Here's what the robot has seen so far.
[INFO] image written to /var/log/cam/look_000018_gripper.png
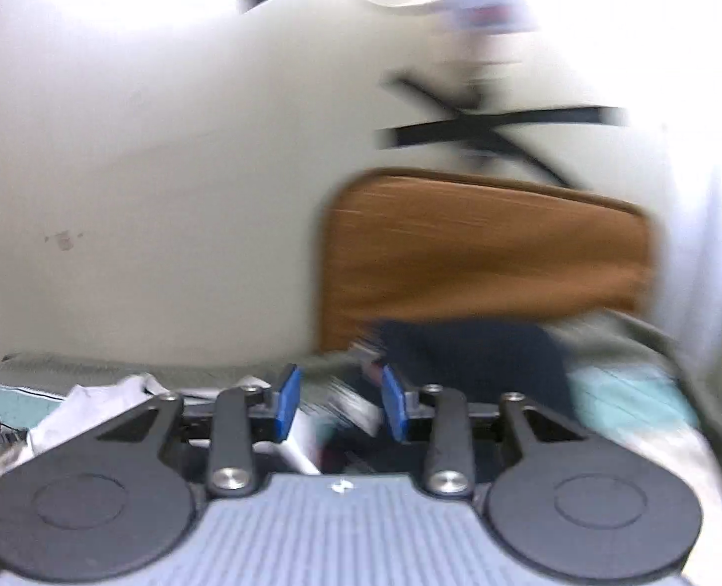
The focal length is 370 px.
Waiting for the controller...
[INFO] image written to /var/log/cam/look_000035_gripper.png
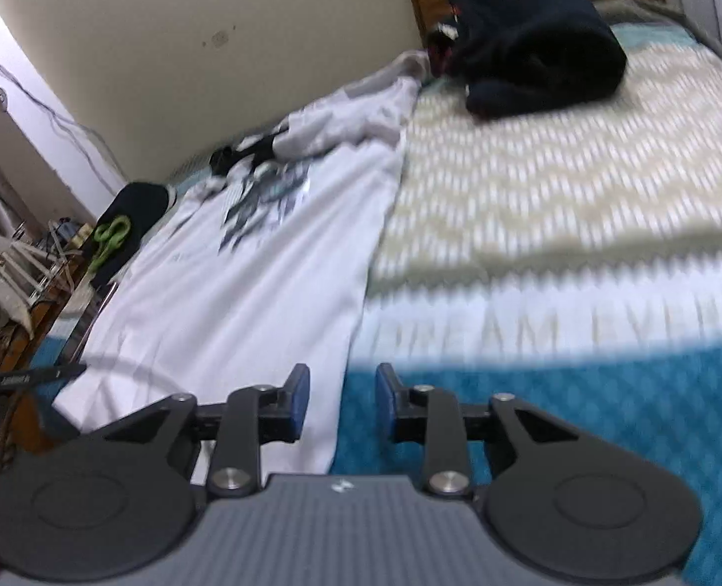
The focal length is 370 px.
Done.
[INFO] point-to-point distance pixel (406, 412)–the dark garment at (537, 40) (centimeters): 29.9
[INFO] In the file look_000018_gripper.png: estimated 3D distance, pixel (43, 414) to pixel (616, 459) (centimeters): 52.3
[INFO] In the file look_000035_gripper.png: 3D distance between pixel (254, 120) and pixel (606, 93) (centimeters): 57.3
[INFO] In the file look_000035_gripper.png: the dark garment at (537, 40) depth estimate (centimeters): 22.4
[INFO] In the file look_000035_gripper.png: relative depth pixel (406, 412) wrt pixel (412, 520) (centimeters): 4.5
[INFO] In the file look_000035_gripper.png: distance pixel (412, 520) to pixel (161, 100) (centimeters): 82.6
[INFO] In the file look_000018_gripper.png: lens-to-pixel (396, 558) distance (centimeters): 4.1
